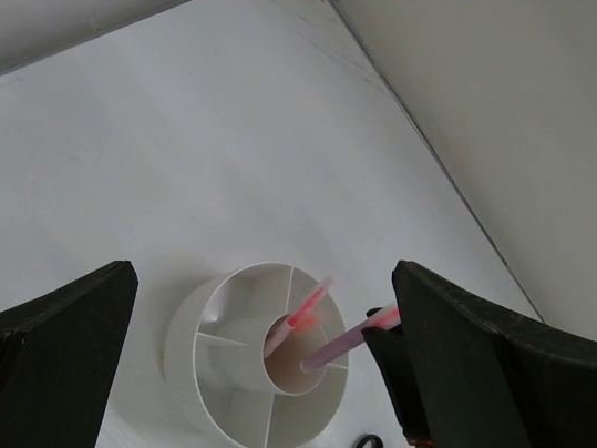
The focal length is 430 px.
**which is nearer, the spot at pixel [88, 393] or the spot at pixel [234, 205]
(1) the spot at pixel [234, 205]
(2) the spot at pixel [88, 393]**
2

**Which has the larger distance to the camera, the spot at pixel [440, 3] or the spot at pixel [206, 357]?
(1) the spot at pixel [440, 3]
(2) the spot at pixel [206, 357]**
1

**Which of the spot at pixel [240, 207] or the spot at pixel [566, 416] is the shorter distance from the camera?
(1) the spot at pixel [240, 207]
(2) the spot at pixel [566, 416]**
2

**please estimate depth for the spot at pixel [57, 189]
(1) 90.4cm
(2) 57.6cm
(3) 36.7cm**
3

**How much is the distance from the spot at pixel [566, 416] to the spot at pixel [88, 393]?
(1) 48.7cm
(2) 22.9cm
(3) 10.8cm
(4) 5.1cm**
3

